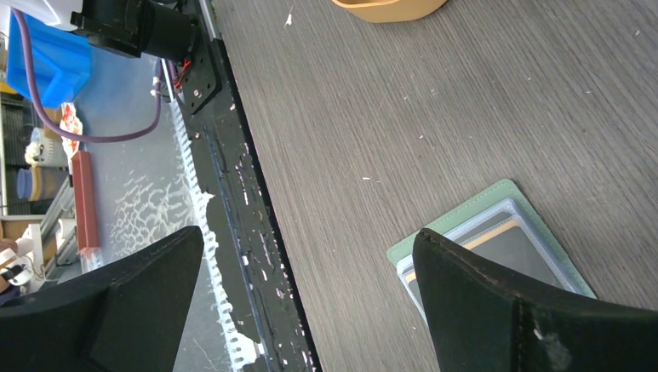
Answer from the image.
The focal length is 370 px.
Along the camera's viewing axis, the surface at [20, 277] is 80.4 cm out.
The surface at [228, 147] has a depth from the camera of 43.4 cm.
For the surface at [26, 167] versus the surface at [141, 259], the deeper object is the surface at [26, 167].
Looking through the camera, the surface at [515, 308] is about 7.7 cm away.
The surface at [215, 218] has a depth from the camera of 44.0 cm.
